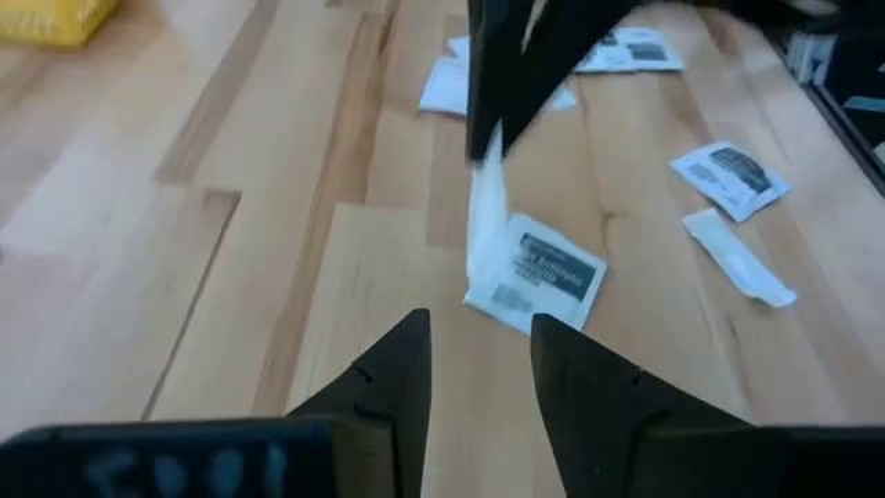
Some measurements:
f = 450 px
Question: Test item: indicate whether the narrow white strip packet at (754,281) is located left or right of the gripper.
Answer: Right, I think.

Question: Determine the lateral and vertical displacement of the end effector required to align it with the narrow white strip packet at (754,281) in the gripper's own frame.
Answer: Shift 13.9 cm to the right and 3.1 cm down.

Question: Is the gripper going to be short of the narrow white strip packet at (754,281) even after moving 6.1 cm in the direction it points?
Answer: yep

